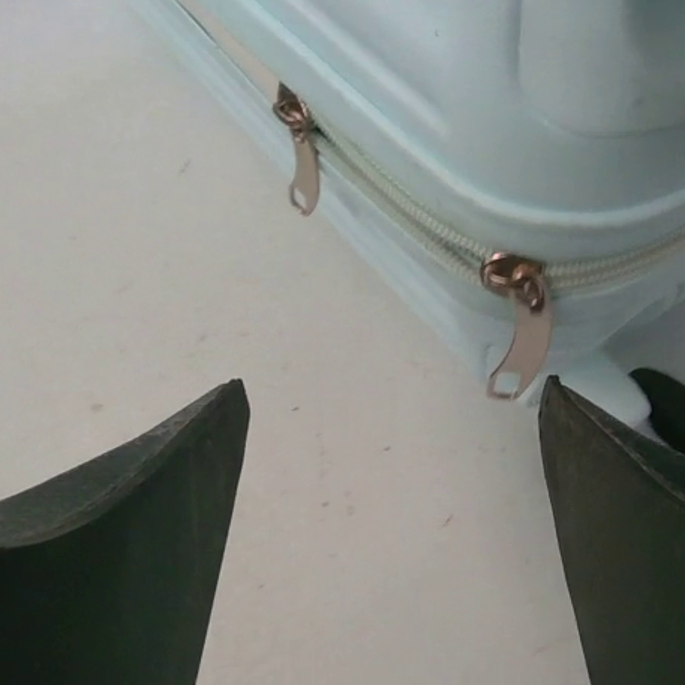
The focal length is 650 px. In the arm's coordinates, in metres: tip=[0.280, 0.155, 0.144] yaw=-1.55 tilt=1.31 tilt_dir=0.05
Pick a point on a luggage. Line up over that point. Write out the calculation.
Luggage: at (468, 99)
Spot straight below the gripper: (419, 494)
Offset right in the picture ≈ 0.019 m
Offset up in the picture ≈ 0.041 m
Picture right, in the arm's axes = (cos(yaw), sin(yaw)) = (cos(-1.55), sin(-1.55)) = (0.021, -1.000)
Picture up, in the arm's axes = (-sin(yaw), cos(yaw)) = (1.000, 0.021)
Move = offset right × picture right + offset up × picture up = 0.019 × (0.021, -1.000) + 0.041 × (1.000, 0.021) = (0.041, -0.018) m
Goal = tip + move = (0.280, 0.155) + (0.041, -0.018) = (0.321, 0.137) m
Length of the move = √(0.041² + (-0.018)²) = 0.045 m
Lined up before the move (within 0.02 m)? 0.045 ≥ 0.02, so no
